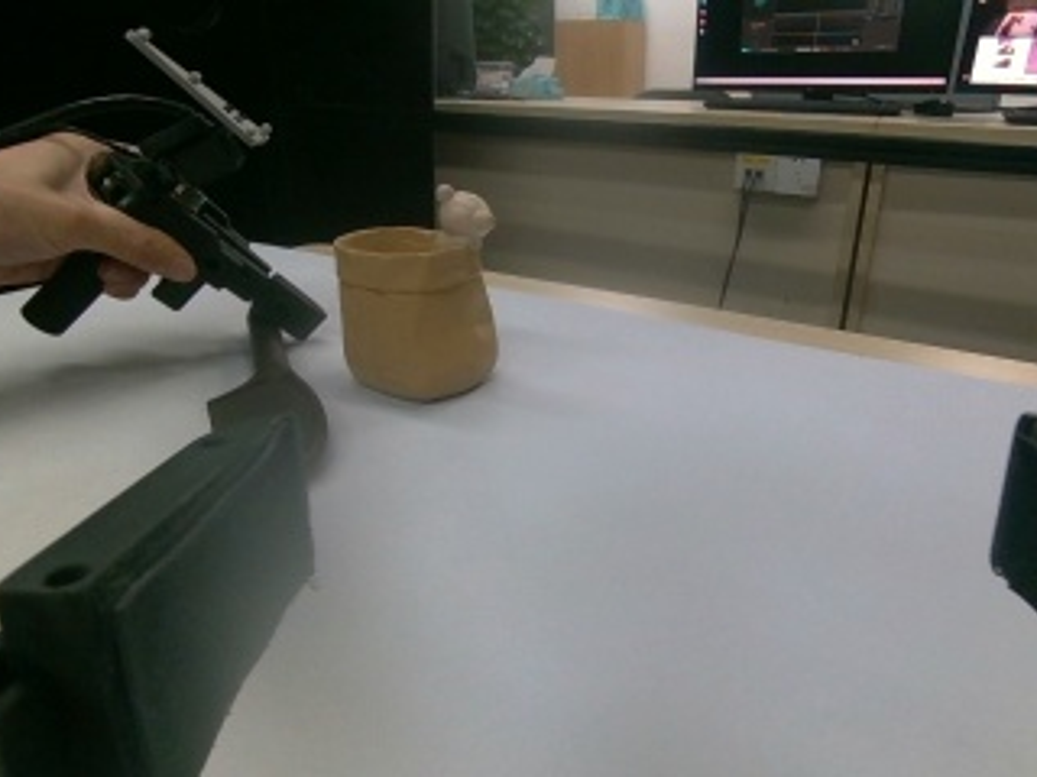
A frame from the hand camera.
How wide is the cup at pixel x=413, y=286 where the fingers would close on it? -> About 7.6 cm.
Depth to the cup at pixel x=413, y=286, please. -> Maybe 34.8 cm.
